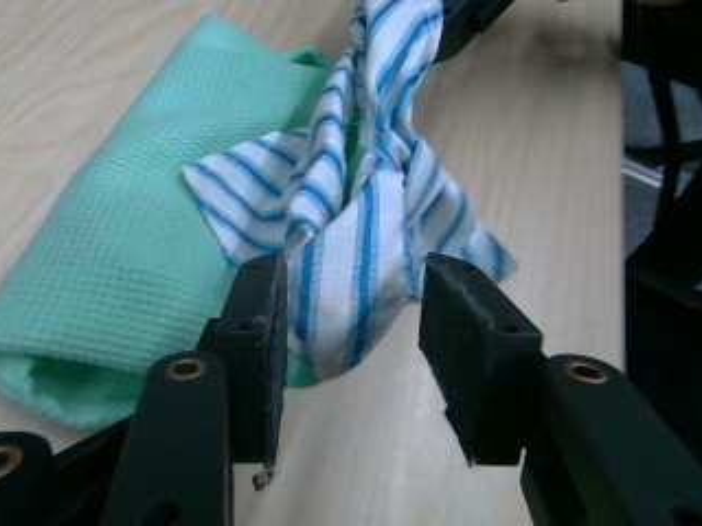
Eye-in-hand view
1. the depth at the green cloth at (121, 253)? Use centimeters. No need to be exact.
13
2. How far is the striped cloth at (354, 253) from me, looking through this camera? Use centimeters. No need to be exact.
10
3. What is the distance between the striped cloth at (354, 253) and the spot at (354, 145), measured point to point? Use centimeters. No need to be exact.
6
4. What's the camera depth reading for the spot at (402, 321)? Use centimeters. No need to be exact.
18
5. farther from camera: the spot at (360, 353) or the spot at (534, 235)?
spot at (534, 235)
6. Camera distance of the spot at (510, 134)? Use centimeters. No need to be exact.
25
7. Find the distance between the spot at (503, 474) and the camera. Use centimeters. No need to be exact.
16
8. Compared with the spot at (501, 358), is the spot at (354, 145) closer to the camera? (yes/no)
No.
